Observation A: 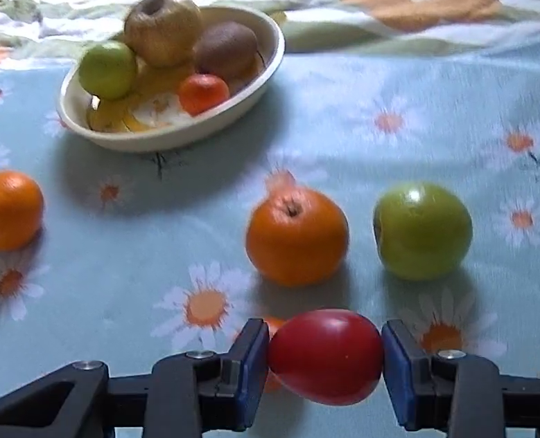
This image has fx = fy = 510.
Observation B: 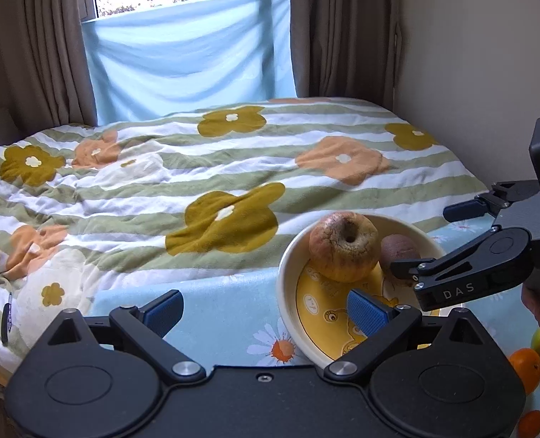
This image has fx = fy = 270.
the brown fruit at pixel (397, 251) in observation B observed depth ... 0.254 metres.
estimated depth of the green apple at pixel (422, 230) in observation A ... 0.256 metres.
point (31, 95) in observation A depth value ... 0.494 metres.
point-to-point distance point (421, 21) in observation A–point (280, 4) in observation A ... 0.265 metres.
